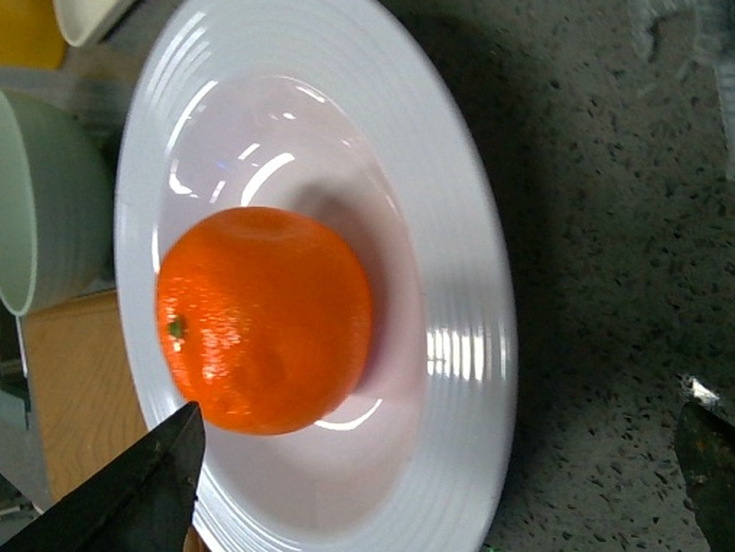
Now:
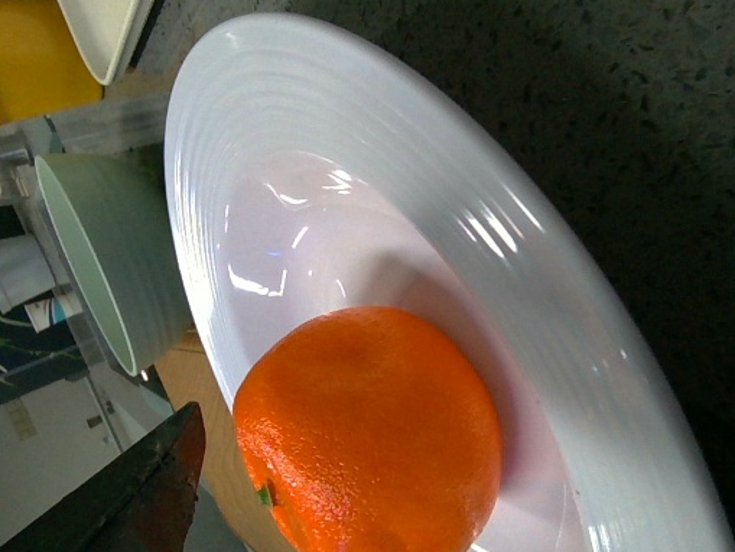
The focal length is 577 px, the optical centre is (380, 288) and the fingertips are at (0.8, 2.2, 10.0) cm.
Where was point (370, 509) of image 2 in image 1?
[264, 328]
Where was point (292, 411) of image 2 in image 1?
[215, 250]
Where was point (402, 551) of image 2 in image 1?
[282, 374]
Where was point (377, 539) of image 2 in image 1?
[265, 355]
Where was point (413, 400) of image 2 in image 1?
[315, 259]
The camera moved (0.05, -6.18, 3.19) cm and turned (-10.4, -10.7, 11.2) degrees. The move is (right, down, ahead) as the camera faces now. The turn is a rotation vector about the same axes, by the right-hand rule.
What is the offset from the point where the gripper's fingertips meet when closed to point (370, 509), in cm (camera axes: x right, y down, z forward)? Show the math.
In image 1: (264, 328)
Lens distortion: small
With the camera's turn undone = (264, 328) rotated by (10.4, 10.7, -11.2) degrees = (372, 235)
Disparity in y = 235 − 509 = -274 px
Pixels from centre = 235 − 288 = -53 px
Depth = (focal length × move down − pixels from centre × move ahead) ÷ disparity = (577 × (-6.18) − (-53) × 3.19) ÷ (-274) = (-3565.86 − (-169.07)) ÷ (-274) = -3396.79 ÷ (-274) = 12.4 cm
Right of the camera = (x − centre x) × depth ÷ focal length = (370 − 380) × 12.4 ÷ 577 = -0.2 cm
Down from the camera = (y − centre y) × depth ÷ focal length = (509 − 288) × 12.4 ÷ 577 = 4.7 cm
From the fingertips = (right, down, depth) − fingertips = (-0.2, 4.7, 12.4) − (0.8, 2.2, 10.0) = (-1.0, 2.5, 2.4) cm
Would closing now pinch that exact spot? no
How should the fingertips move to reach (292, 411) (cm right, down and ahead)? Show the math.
In image 1: (215, 250)
Lens distortion: small
With the camera's turn undone = (215, 250) rotated by (10.4, 10.7, -11.2) degrees = (310, 169)
Disparity in y = 169 − 411 = -242 px
Pixels from centre = 169 − 288 = -119 px
Depth = (focal length × move down − pixels from centre × move ahead) ÷ disparity = (577 × (-6.18) − (-119) × 3.19) ÷ (-242) = (-3565.86 − (-379.61)) ÷ (-242) = -3186.25 ÷ (-242) = 13.2 cm
Right of the camera = (x − centre x) × depth ÷ focal length = (292 − 380) × 13.2 ÷ 577 = -2.0 cm
Down from the camera = (y − centre y) × depth ÷ focal length = (411 − 288) × 13.2 ÷ 577 = 2.8 cm
From the fingertips = (right, down, depth) − fingertips = (-2.0, 2.8, 13.2) − (0.8, 2.2, 10.0) = (-2.8, 0.6, 3.2) cm
Would closing now pinch that exact spot? no
